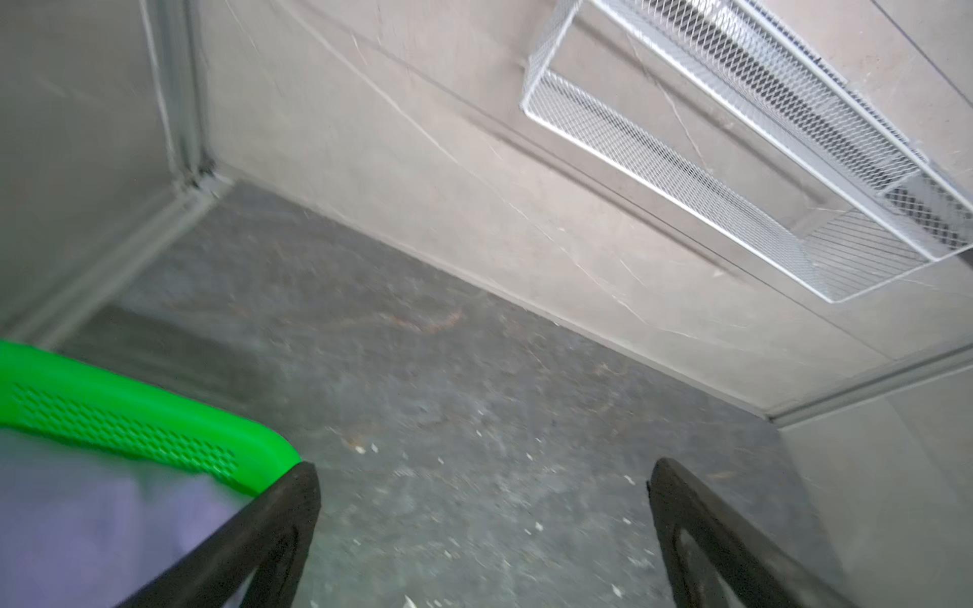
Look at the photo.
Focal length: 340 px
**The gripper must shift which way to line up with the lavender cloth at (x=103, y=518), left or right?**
left

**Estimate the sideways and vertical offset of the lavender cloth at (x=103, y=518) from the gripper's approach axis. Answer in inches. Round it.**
left by 9 and down by 5

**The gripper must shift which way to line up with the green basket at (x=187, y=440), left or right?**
left

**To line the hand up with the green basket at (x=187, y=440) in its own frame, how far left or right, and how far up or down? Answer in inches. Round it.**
left by 8 and down by 4

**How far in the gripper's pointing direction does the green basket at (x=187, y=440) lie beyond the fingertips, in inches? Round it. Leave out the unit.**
4

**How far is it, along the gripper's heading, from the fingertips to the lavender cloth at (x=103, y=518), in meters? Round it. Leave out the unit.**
0.07

